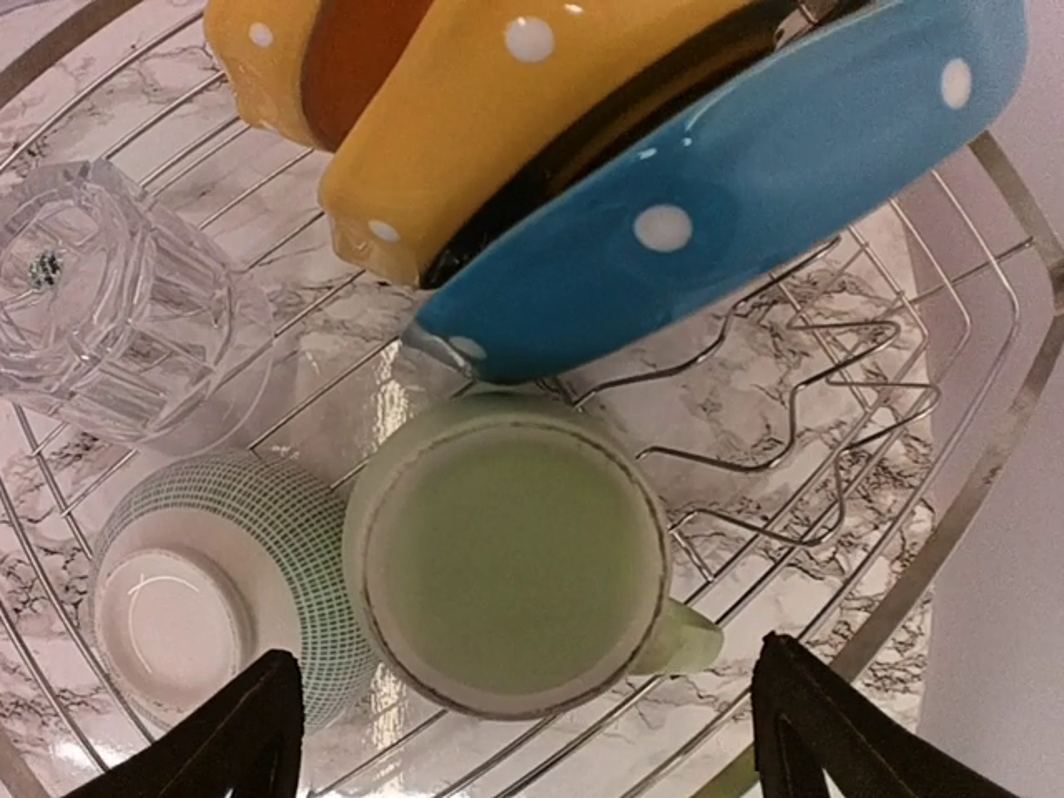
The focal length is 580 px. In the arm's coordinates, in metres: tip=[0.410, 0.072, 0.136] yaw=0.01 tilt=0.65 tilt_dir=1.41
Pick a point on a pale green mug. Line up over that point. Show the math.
Pale green mug: at (507, 574)
Going straight down, the gripper lands at: (523, 684)
Error right in the image ≈ -0.003 m
Error up in the image ≈ 0.021 m
Image right, in the arm's axes = (cos(yaw), sin(yaw)) = (cos(0.01), sin(0.01)) = (1.000, 0.010)
Image up, in the arm's axes = (-sin(yaw), cos(yaw)) = (-0.010, 1.000)
Move = error right × image right + error up × image up = -0.003 × (1.000, 0.010) + 0.021 × (-0.010, 1.000) = (-0.003, 0.021) m
Target = tip + move = (0.410, 0.072) + (-0.003, 0.021) = (0.407, 0.093) m
Length of the move = √((-0.003)² + 0.021²) = 0.021 m
Already lined up (within 0.02 m)? 0.021 ≥ 0.02, so no
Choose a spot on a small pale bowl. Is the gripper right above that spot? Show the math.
Small pale bowl: at (216, 582)
Going straight down, the gripper lands at: (523, 684)
Error right in the image ≈ -0.075 m
Error up in the image ≈ 0.011 m
Image right, in the arm's axes = (cos(yaw), sin(yaw)) = (cos(0.01), sin(0.01)) = (1.000, 0.010)
Image up, in the arm's axes = (-sin(yaw), cos(yaw)) = (-0.010, 1.000)
Move = error right × image right + error up × image up = -0.075 × (1.000, 0.010) + 0.011 × (-0.010, 1.000) = (-0.075, 0.010) m
Target = tip + move = (0.410, 0.072) + (-0.075, 0.010) = (0.335, 0.082) m
Length of the move = √((-0.075)² + 0.010²) = 0.076 m
Lined up (within 0.02 m)? 0.076 ≥ 0.02, so no
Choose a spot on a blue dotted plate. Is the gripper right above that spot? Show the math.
Blue dotted plate: at (748, 183)
Going straight down, the gripper lands at: (523, 684)
Error right in the image ≈ 0.023 m
Error up in the image ≈ 0.071 m
Image right, in the arm's axes = (cos(yaw), sin(yaw)) = (cos(0.01), sin(0.01)) = (1.000, 0.010)
Image up, in the arm's axes = (-sin(yaw), cos(yaw)) = (-0.010, 1.000)
Move = error right × image right + error up × image up = 0.023 × (1.000, 0.010) + 0.071 × (-0.010, 1.000) = (0.022, 0.071) m
Target = tip + move = (0.410, 0.072) + (0.022, 0.071) = (0.432, 0.143) m
Length of the move = √(0.022² + 0.071²) = 0.074 m
Lined up (within 0.02 m)? 0.074 ≥ 0.02, so no
